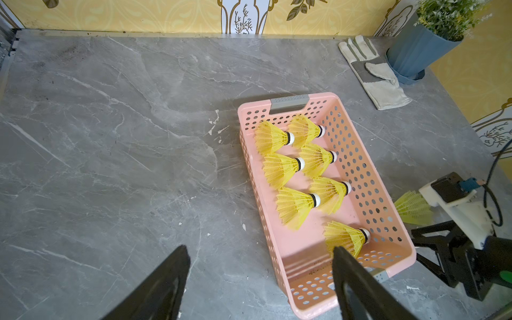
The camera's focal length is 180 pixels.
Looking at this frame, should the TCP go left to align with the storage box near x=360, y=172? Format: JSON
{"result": false}
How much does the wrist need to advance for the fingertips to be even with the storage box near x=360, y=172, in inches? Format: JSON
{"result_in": 8.8}
